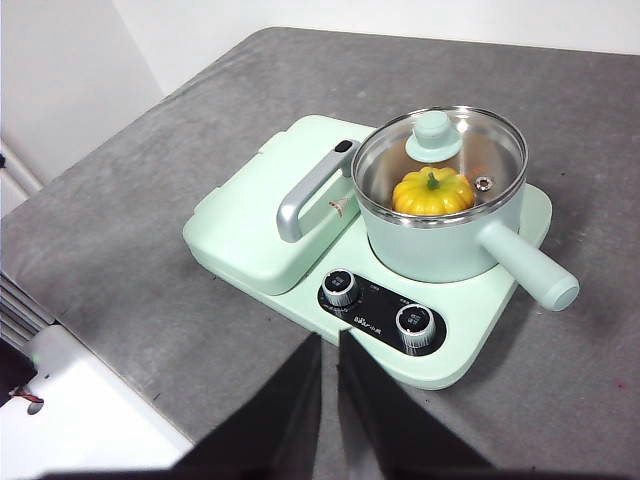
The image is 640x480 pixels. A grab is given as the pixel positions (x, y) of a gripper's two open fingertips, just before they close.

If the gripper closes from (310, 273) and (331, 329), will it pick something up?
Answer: No

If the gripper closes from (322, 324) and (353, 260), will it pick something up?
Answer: No

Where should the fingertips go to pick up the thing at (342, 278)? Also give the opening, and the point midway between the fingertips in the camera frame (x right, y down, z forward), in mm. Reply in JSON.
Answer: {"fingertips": [[331, 264], [353, 320]], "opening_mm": 74, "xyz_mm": [13, 52, 448]}

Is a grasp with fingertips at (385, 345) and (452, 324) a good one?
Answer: Yes

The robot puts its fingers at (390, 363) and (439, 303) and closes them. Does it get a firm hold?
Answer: No

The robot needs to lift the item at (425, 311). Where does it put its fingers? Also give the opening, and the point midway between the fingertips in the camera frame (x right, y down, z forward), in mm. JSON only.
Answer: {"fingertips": [[386, 332], [447, 323]], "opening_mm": 55, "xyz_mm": [79, 80, 402]}

